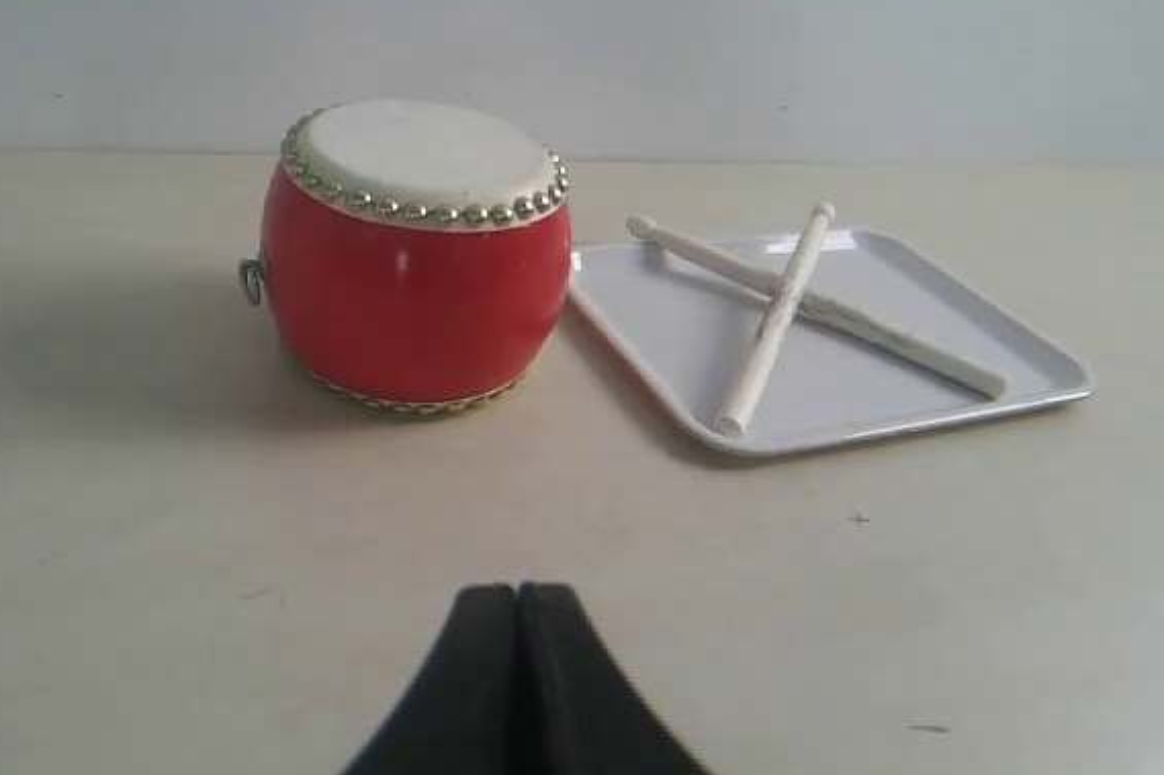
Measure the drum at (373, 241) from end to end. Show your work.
True span ≈ 13.3 cm
Edge pixels: (264, 205), (561, 304)
Apparent span = √((561 - 264)² + (304 - 205)²) = 313 px
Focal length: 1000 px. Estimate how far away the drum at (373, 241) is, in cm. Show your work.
Depth = focal length · true span / apparent span = 1000 · 13.3 / 313 = 42.5 cm
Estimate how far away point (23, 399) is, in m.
0.415
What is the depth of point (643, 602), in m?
0.369
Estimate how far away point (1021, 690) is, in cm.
36.2
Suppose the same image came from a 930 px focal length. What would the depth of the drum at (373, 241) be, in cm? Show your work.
Depth = focal length · true span / apparent span = 930 · 13.3 / 313 = 39.5 cm
